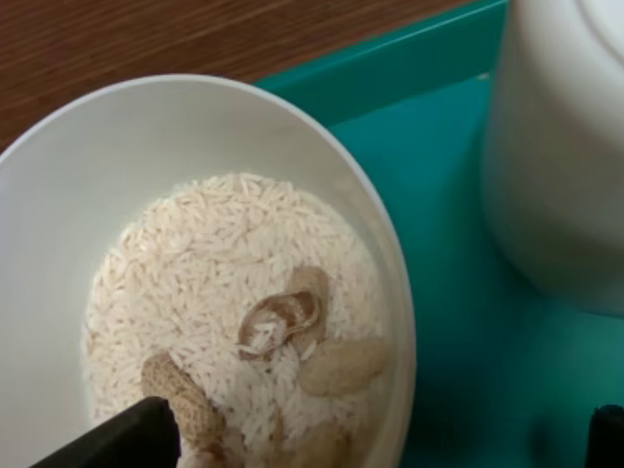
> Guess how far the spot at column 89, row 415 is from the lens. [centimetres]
Roughly 16.3 centimetres.
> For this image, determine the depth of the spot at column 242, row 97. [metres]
Roughly 0.120 metres.
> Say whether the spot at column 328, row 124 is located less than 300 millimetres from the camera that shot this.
Yep.
